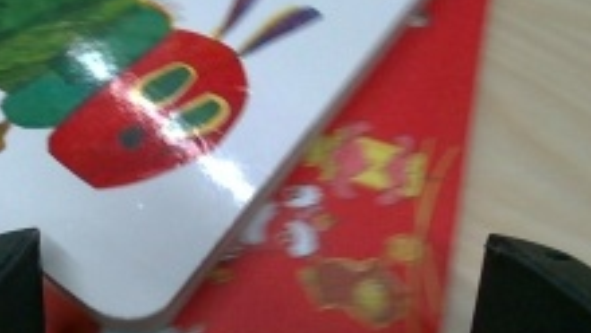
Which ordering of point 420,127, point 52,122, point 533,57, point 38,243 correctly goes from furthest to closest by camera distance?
point 533,57 → point 420,127 → point 52,122 → point 38,243

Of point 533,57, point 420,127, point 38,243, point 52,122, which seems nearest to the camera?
point 38,243

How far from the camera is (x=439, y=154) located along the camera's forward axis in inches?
5.23

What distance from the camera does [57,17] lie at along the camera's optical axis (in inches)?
4.60

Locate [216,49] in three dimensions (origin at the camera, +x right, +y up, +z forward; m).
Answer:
(-0.016, 0.024, 0.120)

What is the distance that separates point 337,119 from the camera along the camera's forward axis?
13.4 centimetres

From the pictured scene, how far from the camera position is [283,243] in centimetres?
11.4

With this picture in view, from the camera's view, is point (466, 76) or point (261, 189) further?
point (466, 76)

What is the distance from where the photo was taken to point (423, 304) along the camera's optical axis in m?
0.112

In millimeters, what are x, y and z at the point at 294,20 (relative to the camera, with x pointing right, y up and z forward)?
(-1, 31, 130)

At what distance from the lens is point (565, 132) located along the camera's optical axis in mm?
158

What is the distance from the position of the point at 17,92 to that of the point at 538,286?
0.296ft

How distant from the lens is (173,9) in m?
0.125

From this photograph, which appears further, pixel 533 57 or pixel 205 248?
pixel 533 57

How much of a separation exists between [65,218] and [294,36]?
6.2 centimetres

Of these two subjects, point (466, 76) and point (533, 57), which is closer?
point (466, 76)

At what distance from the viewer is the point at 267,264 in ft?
0.365

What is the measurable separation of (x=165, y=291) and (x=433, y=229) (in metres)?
0.055

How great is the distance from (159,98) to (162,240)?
0.029 m

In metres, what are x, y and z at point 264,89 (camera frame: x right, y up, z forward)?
(-0.006, 0.015, 0.115)

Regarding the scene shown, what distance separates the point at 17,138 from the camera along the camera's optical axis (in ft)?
0.320
